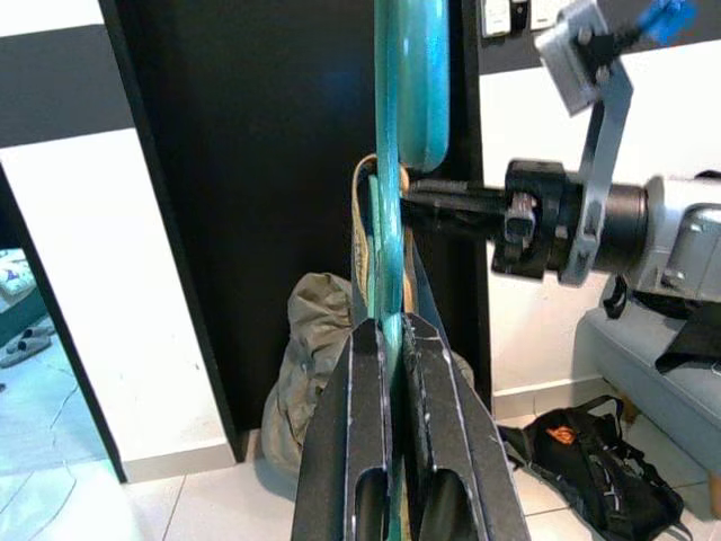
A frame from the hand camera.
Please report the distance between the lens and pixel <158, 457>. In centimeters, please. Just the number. 116.6
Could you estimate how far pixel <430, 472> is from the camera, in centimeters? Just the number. 6.6
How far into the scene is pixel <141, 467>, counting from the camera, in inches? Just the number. 46.0
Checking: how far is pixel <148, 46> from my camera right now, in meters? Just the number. 0.967
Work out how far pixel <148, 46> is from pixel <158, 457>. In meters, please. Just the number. 0.987
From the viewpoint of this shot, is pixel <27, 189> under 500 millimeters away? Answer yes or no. no
